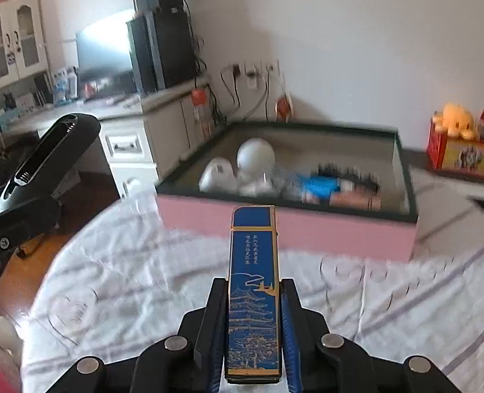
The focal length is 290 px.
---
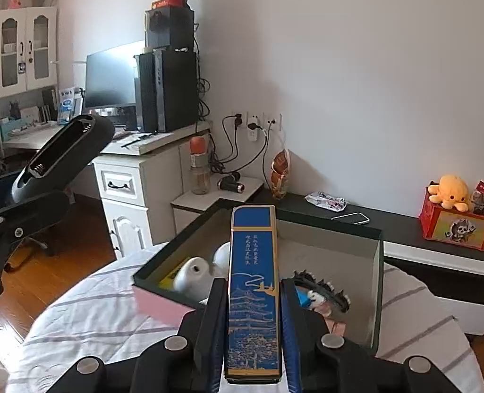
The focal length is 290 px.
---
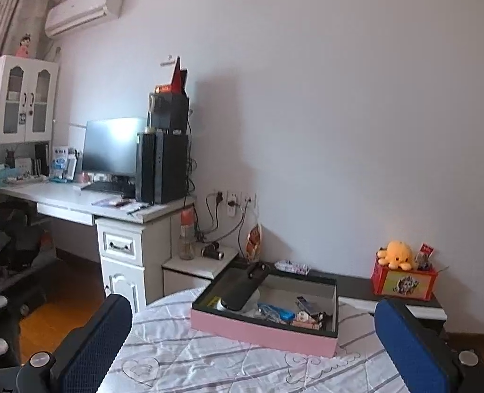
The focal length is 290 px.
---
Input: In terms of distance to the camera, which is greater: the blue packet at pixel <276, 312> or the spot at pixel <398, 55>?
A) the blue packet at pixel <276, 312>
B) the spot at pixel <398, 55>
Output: B
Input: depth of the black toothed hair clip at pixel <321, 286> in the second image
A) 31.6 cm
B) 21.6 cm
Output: A
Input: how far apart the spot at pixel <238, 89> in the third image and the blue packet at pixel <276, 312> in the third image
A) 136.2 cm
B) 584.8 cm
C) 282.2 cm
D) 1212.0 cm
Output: A
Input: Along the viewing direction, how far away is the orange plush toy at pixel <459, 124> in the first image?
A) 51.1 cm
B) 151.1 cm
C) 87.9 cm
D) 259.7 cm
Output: C
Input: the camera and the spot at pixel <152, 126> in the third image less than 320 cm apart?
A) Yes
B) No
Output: A
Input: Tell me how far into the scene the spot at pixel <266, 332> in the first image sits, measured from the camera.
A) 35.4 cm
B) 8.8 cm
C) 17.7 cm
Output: B
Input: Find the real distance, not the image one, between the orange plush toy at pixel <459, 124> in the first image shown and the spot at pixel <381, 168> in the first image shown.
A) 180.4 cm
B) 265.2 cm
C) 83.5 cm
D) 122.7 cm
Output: C
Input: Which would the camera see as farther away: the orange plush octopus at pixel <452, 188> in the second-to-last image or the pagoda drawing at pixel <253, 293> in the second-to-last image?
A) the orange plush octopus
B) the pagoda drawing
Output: A
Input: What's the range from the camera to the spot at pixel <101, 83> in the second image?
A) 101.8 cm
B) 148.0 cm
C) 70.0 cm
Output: B
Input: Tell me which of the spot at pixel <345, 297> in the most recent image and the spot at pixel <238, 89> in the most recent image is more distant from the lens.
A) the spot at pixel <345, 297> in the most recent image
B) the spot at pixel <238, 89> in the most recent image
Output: B
